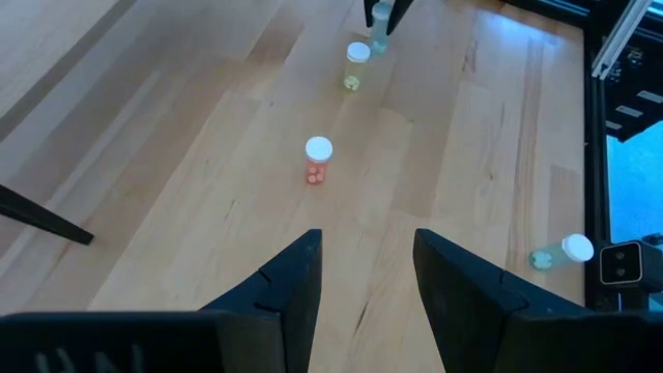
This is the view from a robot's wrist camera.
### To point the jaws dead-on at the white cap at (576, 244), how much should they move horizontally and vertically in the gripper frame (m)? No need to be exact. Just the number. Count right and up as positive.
0.23, -0.11

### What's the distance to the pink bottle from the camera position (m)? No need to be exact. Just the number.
0.33

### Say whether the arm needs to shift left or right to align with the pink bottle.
left

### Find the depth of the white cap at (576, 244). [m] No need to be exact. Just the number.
0.33

